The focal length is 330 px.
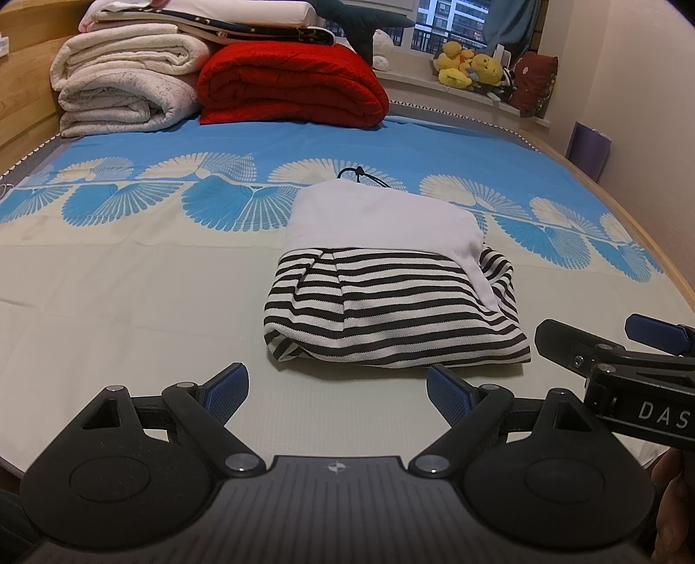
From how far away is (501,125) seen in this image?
1.300 meters

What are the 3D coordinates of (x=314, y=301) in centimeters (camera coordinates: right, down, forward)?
(-2.4, 0.9, 29.2)

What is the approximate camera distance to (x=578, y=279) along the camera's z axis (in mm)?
483

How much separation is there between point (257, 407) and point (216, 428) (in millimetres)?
198

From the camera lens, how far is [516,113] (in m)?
1.245

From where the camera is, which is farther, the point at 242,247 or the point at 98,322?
the point at 242,247

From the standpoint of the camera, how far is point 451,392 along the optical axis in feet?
0.362

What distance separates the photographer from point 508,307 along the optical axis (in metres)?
0.358

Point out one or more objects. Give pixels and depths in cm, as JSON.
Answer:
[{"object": "black drawstring", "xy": [359, 171], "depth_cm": 64.8}, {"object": "bed sheet", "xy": [130, 304], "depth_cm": 32.4}]

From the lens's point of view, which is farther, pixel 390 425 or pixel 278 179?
pixel 278 179

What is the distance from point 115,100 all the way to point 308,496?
3.694 feet

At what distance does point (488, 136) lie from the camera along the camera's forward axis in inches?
43.53

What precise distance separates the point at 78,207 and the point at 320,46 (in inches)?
30.90

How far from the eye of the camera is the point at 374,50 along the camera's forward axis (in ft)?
3.746

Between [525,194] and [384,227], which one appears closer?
[384,227]

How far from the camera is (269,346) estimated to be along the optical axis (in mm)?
292

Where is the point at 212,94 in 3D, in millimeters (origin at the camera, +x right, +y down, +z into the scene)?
(-369, -566, 756)

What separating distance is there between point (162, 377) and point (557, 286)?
571mm
